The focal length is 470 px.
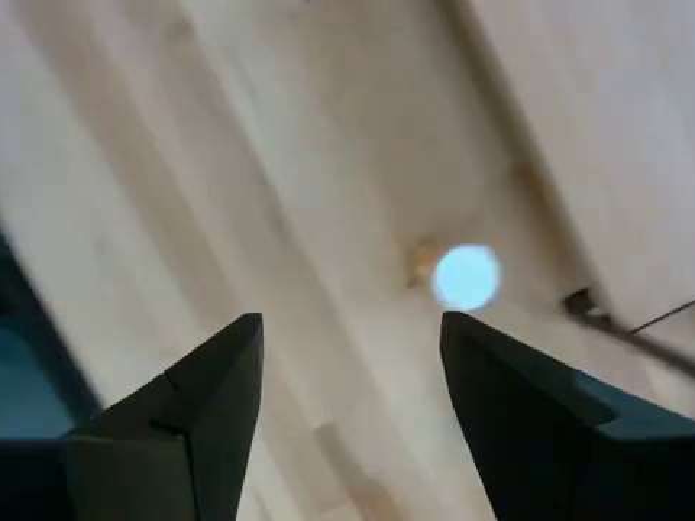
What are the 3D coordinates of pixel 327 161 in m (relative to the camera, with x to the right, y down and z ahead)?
(-0.010, -0.051, 0.242)

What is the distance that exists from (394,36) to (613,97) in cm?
10.4

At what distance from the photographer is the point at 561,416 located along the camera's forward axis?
69mm

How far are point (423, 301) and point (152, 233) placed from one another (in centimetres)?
14.7

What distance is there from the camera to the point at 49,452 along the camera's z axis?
3.4 cm

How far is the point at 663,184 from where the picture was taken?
0.675 ft

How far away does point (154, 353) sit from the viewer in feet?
0.816

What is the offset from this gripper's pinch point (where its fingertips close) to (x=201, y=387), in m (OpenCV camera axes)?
(-0.025, 0.001, -0.041)

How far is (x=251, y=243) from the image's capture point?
24.5cm

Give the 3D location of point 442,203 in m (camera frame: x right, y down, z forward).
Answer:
(0.048, -0.030, 0.247)

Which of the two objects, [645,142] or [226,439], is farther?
[645,142]

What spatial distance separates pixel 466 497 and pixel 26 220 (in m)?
0.282

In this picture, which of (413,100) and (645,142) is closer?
(645,142)

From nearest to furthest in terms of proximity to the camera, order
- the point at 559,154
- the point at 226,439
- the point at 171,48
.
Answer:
the point at 226,439 < the point at 559,154 < the point at 171,48

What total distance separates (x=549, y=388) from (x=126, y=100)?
23.9cm

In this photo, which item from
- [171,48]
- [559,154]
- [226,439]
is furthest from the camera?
[171,48]

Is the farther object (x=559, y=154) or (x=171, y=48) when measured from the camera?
(x=171, y=48)

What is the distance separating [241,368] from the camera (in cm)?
7.9

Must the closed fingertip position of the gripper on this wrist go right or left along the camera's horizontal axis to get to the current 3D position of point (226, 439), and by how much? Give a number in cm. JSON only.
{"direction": "left", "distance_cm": 2.3}

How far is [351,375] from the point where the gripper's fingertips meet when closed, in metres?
0.152

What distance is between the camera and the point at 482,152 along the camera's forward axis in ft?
0.802

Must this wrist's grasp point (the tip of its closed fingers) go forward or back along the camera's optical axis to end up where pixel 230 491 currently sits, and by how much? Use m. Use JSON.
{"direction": "back", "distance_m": 0.033}

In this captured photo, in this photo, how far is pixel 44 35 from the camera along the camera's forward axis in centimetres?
23.0

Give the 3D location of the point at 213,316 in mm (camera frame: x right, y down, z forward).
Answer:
(-72, 30, 248)

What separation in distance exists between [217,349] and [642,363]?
10.01 inches

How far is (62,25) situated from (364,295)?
0.209 meters

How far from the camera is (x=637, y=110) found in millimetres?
202
